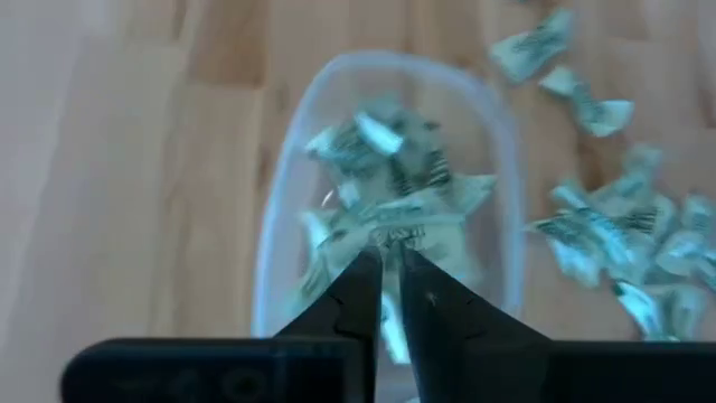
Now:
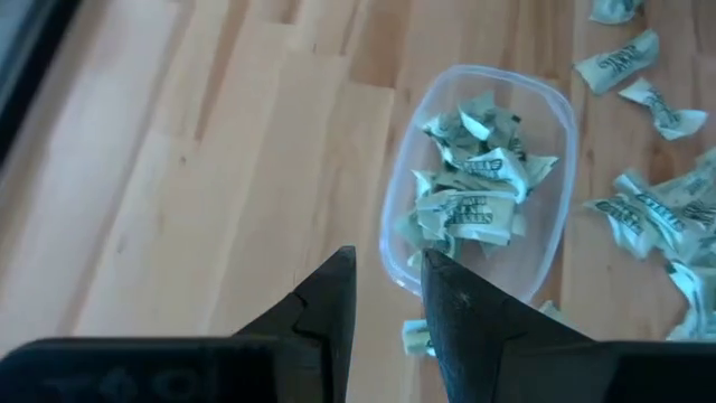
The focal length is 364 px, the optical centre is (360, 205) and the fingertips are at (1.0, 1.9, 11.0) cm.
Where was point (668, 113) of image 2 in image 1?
[592, 105]
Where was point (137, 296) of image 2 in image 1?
out of view
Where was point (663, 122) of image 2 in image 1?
[591, 116]
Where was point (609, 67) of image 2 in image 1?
[525, 52]
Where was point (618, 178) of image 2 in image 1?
[555, 190]
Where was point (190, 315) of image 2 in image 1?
out of view
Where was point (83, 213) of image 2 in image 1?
out of view
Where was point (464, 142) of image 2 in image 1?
[367, 163]
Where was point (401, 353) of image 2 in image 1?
out of view
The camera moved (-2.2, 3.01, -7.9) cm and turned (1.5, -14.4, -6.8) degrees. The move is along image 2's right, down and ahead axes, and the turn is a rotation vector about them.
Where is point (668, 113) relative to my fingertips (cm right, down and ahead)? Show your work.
In image 1: (592, 105)
Lens distortion: small
Corrected for the turn = (592, 105) rotated by (-1.5, 14.4, 6.8) degrees = (760, 134)
Parallax in x = 760 - 668 = 92 px
Pixels from centre = 760 - 360 = 400 px
Depth = (focal length * move right - pixels from centre * move ahead) / parallax = (364 * (-2.2) - 400 * (-7.9)) / 92 = (-800.8 - (-3160)) / 92 = 2359.2 / 92 = 25.6 cm
Right of the camera ~ 22.0 cm
Down from the camera ~ -6.6 cm
Offset = (right, down, depth) - fingertips = (22.0, -6.6, 25.6) - (1.0, 1.9, 11.0) = (21.0, -8.5, 14.6) cm
Between the fingers? no
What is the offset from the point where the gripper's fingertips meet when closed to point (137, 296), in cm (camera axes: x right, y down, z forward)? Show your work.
In image 1: out of view, so can't triangulate
Estimated depth ~ 24.0 cm
Right of the camera ~ -14.9 cm
Down from the camera ~ 6.1 cm
Offset = (right, down, depth) - fingertips = (-14.9, 6.1, 24.0) - (1.0, 1.9, 11.0) = (-15.9, 4.2, 13.0) cm
Between the fingers? no
